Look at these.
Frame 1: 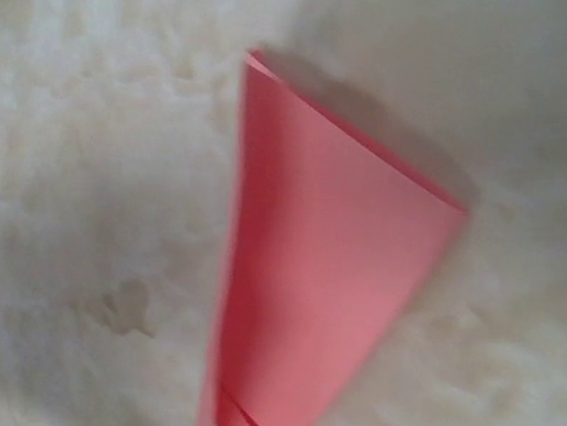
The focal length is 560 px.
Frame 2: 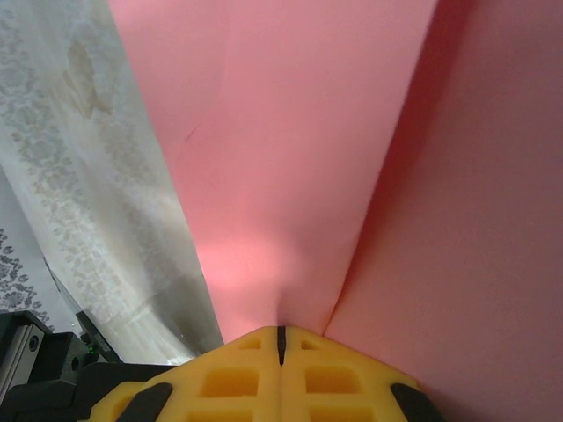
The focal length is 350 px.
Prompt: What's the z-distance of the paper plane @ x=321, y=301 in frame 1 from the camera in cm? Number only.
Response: 17.6

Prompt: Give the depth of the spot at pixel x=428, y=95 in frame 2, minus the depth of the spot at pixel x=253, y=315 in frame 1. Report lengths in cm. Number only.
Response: -14.8

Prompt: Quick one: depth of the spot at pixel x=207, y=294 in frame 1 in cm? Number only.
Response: 21.3

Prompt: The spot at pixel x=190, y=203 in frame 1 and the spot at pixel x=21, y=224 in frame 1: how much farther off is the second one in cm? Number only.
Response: 11.0

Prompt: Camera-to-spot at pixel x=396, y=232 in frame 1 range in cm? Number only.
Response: 15.9

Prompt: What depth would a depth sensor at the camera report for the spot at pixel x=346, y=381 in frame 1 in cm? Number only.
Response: 17.0

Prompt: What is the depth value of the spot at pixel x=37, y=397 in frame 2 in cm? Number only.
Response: 11.1

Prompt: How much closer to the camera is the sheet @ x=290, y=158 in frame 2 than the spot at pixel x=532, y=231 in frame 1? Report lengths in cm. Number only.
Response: 6.6

